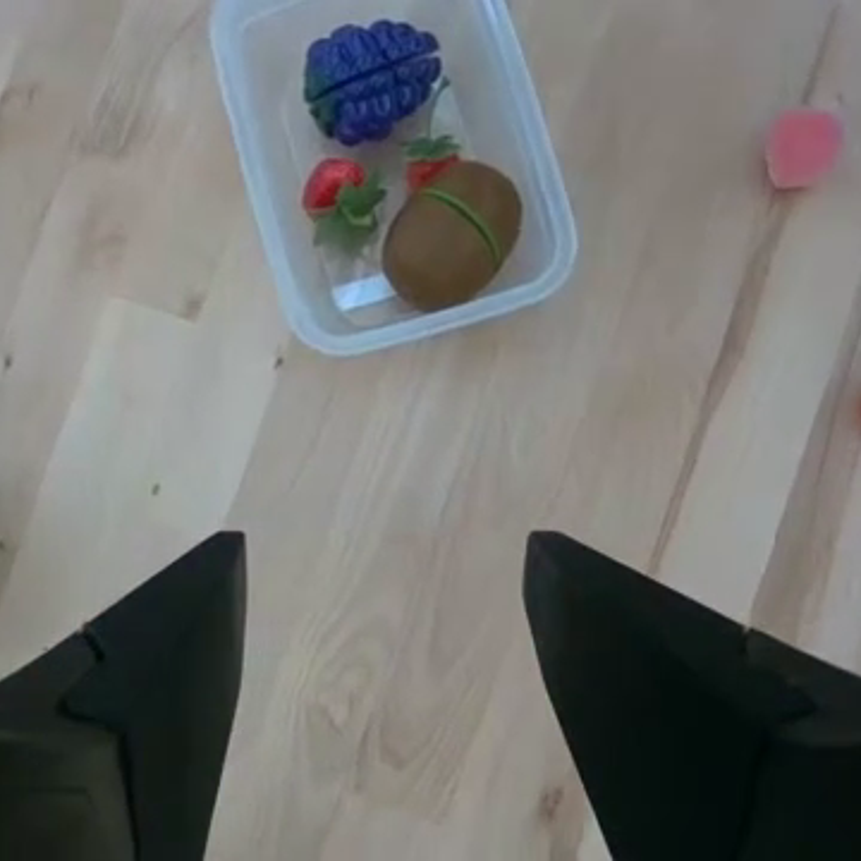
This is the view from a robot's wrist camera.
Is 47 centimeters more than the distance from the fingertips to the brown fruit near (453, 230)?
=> Yes
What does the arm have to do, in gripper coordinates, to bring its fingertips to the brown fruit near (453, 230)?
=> Right by 4.3 centimeters, up by 2.7 centimeters, forward by 22.9 centimeters
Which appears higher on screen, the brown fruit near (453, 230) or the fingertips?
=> The brown fruit near (453, 230)
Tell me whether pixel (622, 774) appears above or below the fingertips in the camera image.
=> Below
